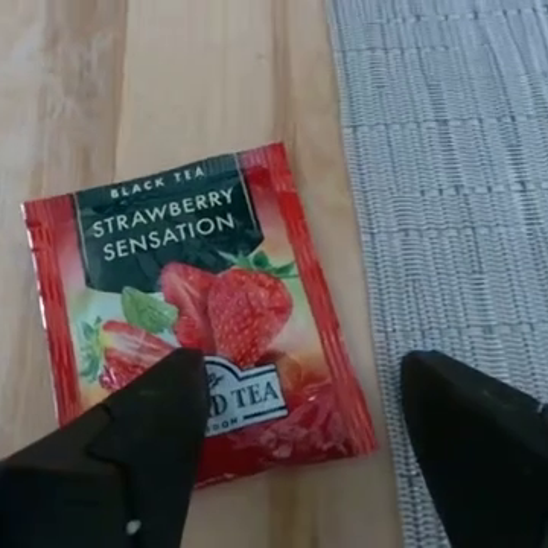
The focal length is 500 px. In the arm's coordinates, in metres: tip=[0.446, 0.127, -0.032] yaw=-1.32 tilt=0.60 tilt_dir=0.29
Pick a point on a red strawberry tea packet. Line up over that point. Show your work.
Red strawberry tea packet: pixel (200, 311)
Where the gripper would land: (305, 357)
Error right in the image ~ -0.023 m
Error up in the image ~ 0.010 m
Image right, in the arm's axes = (cos(yaw), sin(yaw)) = (cos(-1.32), sin(-1.32)) = (0.248, -0.969)
Image up, in the arm's axes = (-sin(yaw), cos(yaw)) = (0.969, 0.248)
Move = error right * image right + error up * image up = -0.023 * (0.248, -0.969) + 0.010 * (0.969, 0.248) = (0.004, 0.025) m
Target = tip + move = (0.446, 0.127) + (0.004, 0.025) = (0.450, 0.152) m
Distance to move = sqrt(0.004**2 + 0.025**2) = 0.025 m
Already lined up (within 0.02 m)? 0.025 >= 0.02, so no
